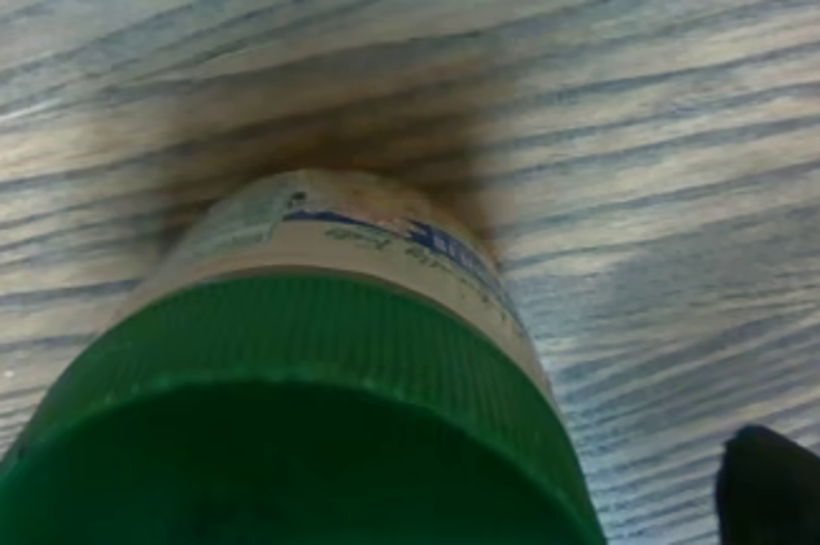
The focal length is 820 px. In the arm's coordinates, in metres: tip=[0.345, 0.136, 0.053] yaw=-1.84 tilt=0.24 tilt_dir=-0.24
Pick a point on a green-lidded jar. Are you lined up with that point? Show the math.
Green-lidded jar: pixel (288, 460)
Going straight down, the gripper lands at: (344, 465)
Error right in the picture ≈ -0.004 m
Error up in the picture ≈ 0.015 m
Picture right, in the arm's axes = (cos(yaw), sin(yaw)) = (cos(-1.84), sin(-1.84)) = (-0.266, -0.964)
Picture up, in the arm's axes = (-sin(yaw), cos(yaw)) = (0.964, -0.266)
Move = error right · picture right + error up · picture up = -0.004 · (-0.266, -0.964) + 0.015 · (0.964, -0.266) = (0.016, 0.000) m
Goal = tip + move = (0.345, 0.136) + (0.016, 0.000) = (0.361, 0.136) m
Length of the move = √(0.016² + 0.000²) = 0.016 m
Lined up (within 0.02 m)? 0.016 < 0.02, so yes
